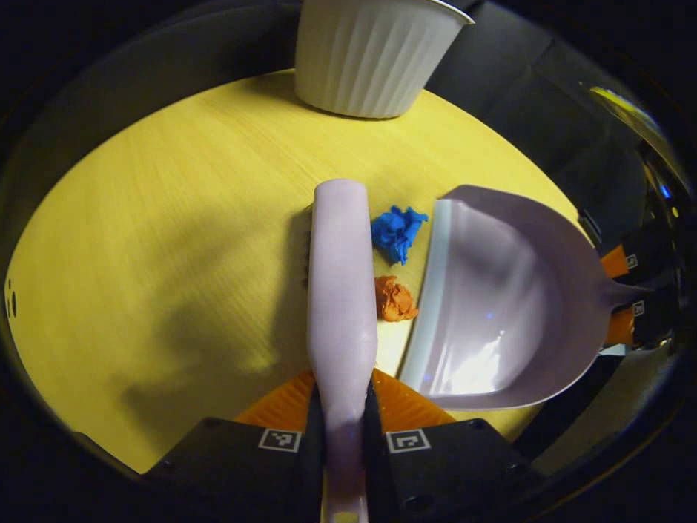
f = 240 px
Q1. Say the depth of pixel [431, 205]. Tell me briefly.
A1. Looks like 218 millimetres.

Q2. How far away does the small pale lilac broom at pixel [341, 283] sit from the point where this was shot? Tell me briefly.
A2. It's about 119 millimetres away.

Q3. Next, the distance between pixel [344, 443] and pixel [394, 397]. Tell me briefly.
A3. Around 37 millimetres, point to point.

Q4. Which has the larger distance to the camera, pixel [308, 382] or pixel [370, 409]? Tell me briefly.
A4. Pixel [308, 382] lies farther out.

